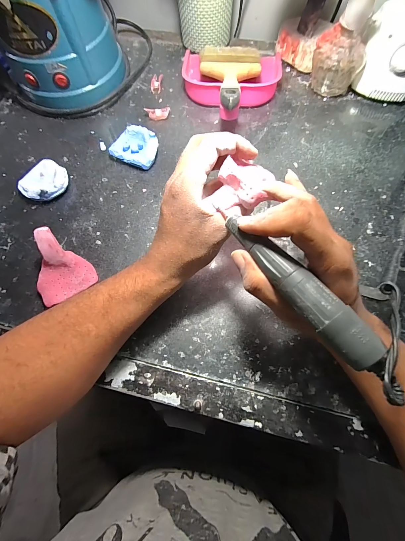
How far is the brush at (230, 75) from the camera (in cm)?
37.9
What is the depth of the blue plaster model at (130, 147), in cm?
36.9
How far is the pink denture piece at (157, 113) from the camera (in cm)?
40.1
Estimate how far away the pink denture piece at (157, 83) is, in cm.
42.9
